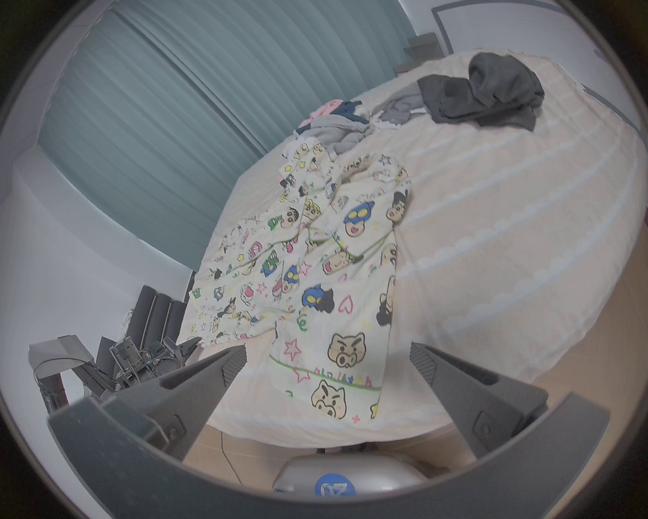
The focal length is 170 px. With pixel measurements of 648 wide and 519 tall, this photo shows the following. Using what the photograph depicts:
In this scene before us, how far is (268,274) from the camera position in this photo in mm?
333

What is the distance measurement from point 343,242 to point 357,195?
125mm

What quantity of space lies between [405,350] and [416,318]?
0.113ft

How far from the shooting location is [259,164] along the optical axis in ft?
3.493

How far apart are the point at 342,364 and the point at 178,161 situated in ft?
5.864

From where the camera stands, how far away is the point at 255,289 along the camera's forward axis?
33.3cm

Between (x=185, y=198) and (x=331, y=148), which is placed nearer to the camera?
(x=331, y=148)

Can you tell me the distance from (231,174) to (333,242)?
59.24 inches

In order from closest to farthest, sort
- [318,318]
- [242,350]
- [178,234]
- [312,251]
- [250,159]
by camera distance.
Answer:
[242,350] → [318,318] → [312,251] → [250,159] → [178,234]

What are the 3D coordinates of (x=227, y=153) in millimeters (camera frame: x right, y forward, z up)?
(-783, 1175, 862)

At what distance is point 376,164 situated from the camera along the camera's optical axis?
0.306m

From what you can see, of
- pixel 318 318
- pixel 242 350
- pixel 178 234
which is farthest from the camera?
pixel 178 234

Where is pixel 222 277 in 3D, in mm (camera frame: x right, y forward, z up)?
(-261, 411, -48)

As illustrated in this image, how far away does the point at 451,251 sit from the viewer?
0.176 metres

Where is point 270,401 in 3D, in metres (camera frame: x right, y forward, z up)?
(-0.074, 0.194, -0.196)

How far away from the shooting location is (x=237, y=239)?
0.541 m

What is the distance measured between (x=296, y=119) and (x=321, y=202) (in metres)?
1.267

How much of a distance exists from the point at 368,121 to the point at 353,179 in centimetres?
30.7

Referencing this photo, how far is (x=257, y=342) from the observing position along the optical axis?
0.257 m

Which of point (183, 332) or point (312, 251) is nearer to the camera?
point (312, 251)

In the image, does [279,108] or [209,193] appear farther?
[209,193]

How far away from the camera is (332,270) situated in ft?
0.803

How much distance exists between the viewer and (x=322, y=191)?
0.352m
